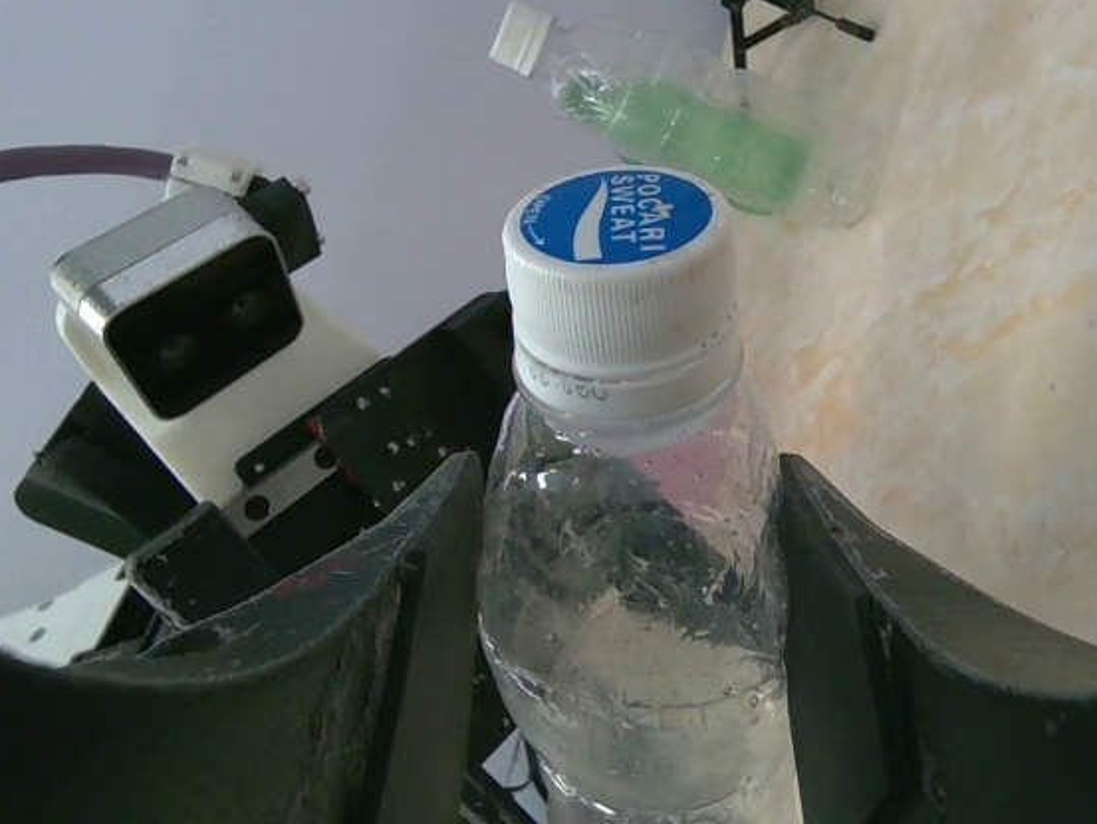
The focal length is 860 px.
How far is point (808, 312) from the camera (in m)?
0.498
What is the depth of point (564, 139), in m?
0.839
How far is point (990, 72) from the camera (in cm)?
39.1
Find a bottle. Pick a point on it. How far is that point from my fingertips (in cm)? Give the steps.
Where the fingertips would meet: at (637, 472), depth: about 14.9 cm
Bottle: at (687, 114), depth: about 43.0 cm
Ahead = object depth - fingertip depth = 43.0 - 14.9 = 28.1 cm
Right of the fingertips: about 1.7 cm
Down from the fingertips: about -14.0 cm
Straight-line distance = sqrt(ahead^2 + right^2 + down^2) = sqrt(28.1^2 + 1.7^2 + (-14.0)^2) = 31.4 cm
